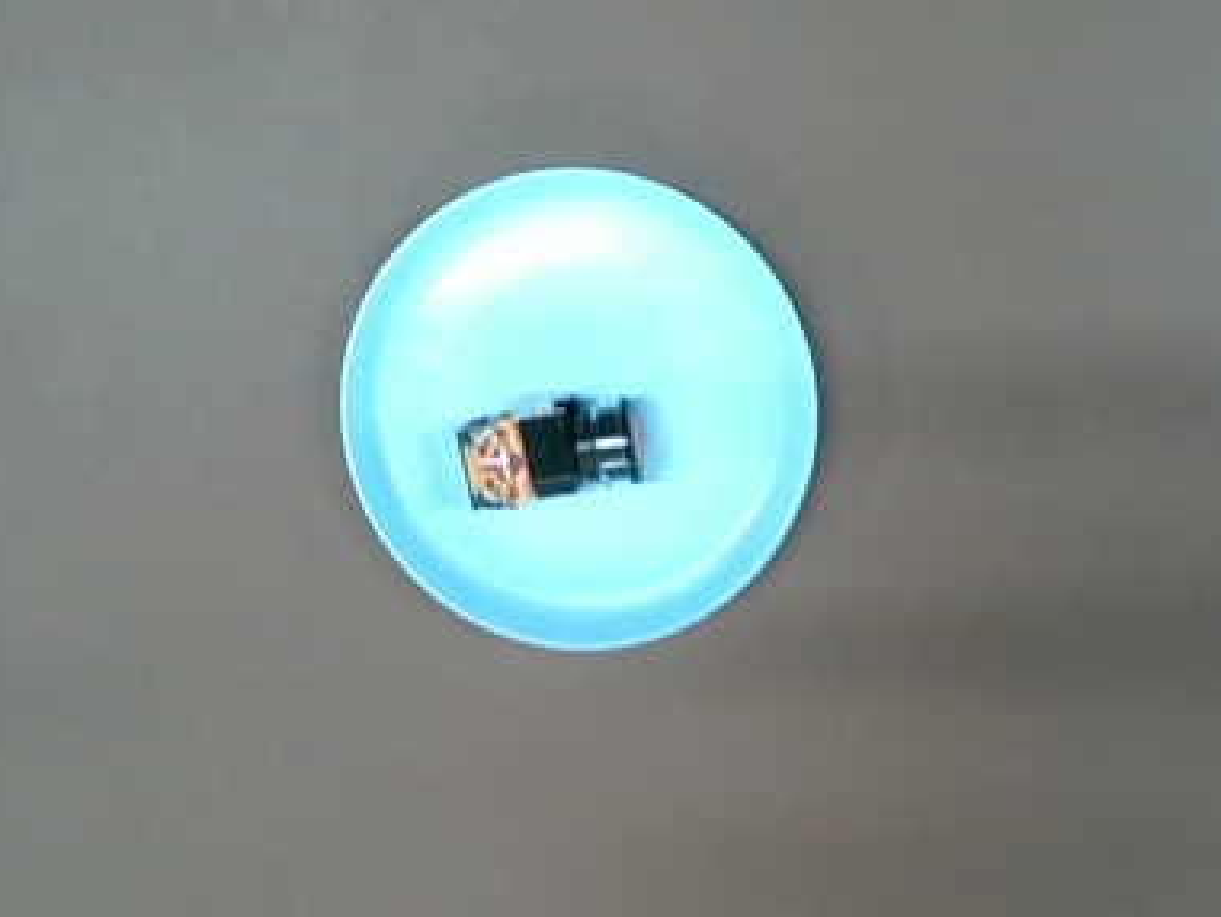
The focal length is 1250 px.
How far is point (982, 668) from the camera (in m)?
0.529
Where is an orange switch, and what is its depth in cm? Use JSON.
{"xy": [552, 447], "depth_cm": 47.4}
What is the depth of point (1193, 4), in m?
0.460
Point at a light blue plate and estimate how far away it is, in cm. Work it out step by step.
Pixel: (639, 274)
Edge pixels: (578, 168), (578, 649)
Span in the image = 649 - 168 = 481 px
Actual span: about 18.7 cm
Distance = focal length * actual span / span in the image = 1250 * 18.7 / 481 = 48.6 cm
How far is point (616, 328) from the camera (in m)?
0.487
